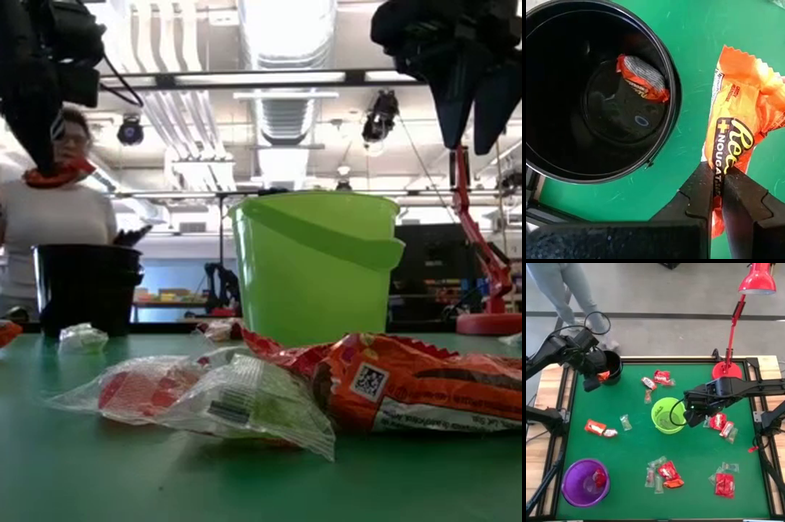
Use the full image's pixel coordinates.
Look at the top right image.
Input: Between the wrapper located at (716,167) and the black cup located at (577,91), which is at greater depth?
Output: The black cup.
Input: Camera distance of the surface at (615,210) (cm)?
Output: 31.9 cm.
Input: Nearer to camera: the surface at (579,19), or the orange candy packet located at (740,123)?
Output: The orange candy packet located at (740,123).
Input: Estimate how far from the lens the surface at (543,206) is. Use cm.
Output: 32.9 cm.
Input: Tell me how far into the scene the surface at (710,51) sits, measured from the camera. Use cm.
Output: 28.4 cm.
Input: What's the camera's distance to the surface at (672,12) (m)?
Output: 0.291 m.
